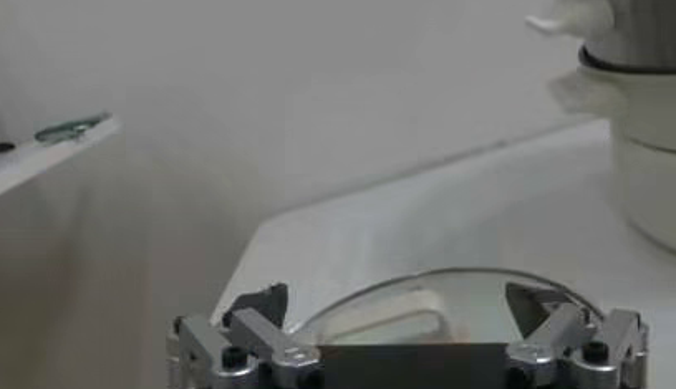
> How far off is the cover @ (390, 325) from whoever took this picture?
around 34.8 cm
> Depth estimate for pixel (434, 197), please.
around 64.7 cm
> Need to know the nearer one: pixel (335, 240) or pixel (506, 259).
pixel (506, 259)
> Compute the depth of pixel (630, 295) in camera coordinates.
around 37.3 cm
